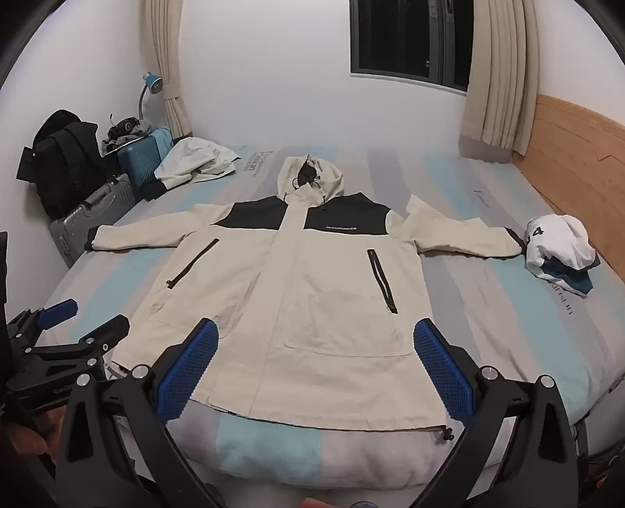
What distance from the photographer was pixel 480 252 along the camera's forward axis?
0.52 meters

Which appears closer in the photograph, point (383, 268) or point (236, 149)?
point (383, 268)

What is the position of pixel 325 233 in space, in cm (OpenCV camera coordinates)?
(2.0, -5.2, 58.3)

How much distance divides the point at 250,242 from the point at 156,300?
0.26 meters

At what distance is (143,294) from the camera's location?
0.42 meters

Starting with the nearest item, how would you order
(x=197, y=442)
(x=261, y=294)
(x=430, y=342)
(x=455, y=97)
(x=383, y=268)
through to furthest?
(x=430, y=342), (x=197, y=442), (x=261, y=294), (x=383, y=268), (x=455, y=97)

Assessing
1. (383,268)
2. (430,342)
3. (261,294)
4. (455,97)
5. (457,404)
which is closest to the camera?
(457,404)

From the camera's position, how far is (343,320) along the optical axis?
369 mm

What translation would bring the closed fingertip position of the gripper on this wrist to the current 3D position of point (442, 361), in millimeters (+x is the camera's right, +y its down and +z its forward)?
(48, 6, -50)

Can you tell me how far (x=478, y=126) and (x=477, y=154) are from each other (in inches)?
8.74

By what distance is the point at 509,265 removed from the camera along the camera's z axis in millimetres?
481

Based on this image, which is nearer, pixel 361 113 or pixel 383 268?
pixel 383 268

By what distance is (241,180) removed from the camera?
928 mm

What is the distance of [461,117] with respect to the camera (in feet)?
3.30

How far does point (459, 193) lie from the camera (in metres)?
0.83

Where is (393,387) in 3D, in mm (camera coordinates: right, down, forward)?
(104, 181, 283)

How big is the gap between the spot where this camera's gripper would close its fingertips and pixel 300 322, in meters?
0.25

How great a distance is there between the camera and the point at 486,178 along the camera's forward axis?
3.099 feet

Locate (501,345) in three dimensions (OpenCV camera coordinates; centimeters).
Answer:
(33.1, 16.4, 31.7)

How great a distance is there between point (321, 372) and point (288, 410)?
2.84 inches

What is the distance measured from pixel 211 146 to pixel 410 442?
127.4cm

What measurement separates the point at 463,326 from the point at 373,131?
1104 mm

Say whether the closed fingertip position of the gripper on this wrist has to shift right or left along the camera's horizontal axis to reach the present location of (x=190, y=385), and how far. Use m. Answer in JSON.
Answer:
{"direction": "left", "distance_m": 0.051}

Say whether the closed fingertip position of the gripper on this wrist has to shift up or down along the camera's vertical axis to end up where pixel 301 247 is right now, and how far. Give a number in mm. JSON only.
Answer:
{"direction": "up", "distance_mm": 53}

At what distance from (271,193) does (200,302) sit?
0.53 metres

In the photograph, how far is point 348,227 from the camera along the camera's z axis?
612mm

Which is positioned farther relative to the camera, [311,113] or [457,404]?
[311,113]
